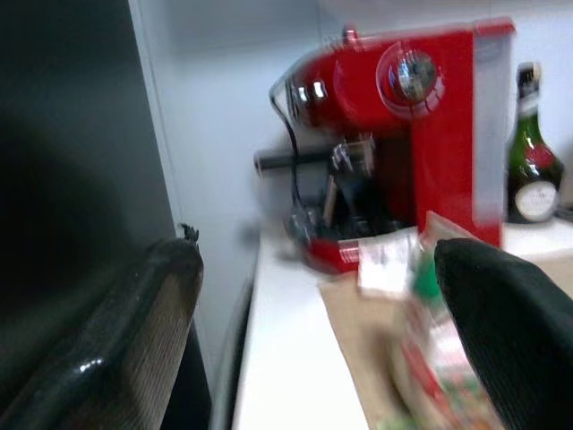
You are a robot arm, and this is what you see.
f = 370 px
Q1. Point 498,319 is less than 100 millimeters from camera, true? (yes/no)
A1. yes

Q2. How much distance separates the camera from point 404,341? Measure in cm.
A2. about 24.1 centimeters

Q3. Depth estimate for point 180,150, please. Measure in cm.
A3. about 65.0 centimeters

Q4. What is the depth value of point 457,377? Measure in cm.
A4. about 20.7 centimeters

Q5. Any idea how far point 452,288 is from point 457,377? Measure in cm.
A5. about 14.8 centimeters

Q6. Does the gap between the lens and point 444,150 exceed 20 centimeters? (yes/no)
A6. yes

